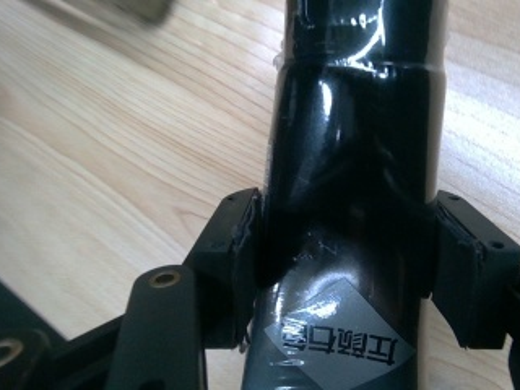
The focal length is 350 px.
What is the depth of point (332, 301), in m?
0.076
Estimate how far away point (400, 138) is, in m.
0.079
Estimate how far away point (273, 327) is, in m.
0.078
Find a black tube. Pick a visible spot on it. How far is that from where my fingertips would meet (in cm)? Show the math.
Where the fingertips would meet: pixel (337, 215), depth ≈ 11.2 cm
Black tube: pixel (345, 267), depth ≈ 7.8 cm
Ahead = object depth − fingertip depth = 7.8 − 11.2 = -3.4 cm
Right of the fingertips ≈ -0.1 cm
Down from the fingertips ≈ 0.9 cm
Straight-line distance = √(ahead² + right² + down²) = √((-3.4)² + (-0.1)² + 0.9²) = 3.5 cm
